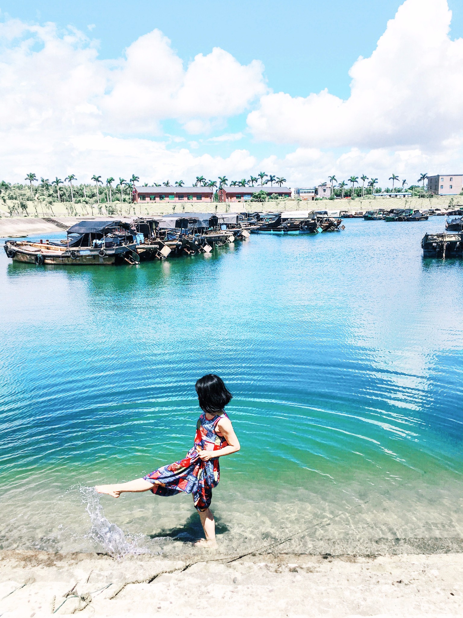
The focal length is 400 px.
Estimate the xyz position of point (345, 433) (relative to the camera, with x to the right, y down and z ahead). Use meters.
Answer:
(2.16, 2.36, 7.66)

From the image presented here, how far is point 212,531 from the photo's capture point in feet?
15.8

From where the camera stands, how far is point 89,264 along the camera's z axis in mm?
37406

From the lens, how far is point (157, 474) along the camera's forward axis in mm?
4410

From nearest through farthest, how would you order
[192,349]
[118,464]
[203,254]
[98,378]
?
[118,464], [98,378], [192,349], [203,254]

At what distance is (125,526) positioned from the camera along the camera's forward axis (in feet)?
17.3

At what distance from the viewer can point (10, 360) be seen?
39.7 ft

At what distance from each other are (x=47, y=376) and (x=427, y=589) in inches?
382

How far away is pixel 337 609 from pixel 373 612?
327 mm

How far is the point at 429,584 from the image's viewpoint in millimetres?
4180

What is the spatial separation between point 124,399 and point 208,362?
9.28 feet

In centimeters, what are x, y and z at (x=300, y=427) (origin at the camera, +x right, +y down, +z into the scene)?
(135, 231, 786)

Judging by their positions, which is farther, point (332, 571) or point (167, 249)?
point (167, 249)

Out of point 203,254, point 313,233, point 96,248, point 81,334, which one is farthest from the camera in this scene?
point 313,233

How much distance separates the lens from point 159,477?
4387 millimetres

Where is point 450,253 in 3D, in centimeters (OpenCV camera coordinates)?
(2004, -508, 3694)

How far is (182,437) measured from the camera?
758cm

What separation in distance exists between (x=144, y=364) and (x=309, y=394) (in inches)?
187

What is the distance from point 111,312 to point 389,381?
13.2 meters

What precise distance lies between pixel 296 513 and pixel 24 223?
84639 millimetres

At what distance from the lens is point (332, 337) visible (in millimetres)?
13477

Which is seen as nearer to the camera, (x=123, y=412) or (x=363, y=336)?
(x=123, y=412)

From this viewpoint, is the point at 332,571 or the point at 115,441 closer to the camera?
the point at 332,571
